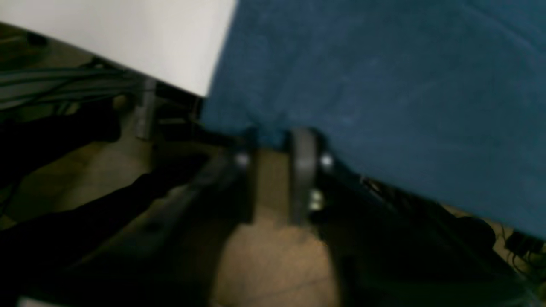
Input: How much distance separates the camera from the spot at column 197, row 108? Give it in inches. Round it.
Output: 34 in
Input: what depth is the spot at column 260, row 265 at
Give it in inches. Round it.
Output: 38 in
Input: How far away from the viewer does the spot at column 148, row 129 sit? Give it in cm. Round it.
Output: 89 cm
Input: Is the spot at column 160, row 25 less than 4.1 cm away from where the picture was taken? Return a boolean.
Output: false
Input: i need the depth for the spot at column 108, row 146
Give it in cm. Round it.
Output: 95 cm
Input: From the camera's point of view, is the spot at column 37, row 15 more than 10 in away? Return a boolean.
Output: false
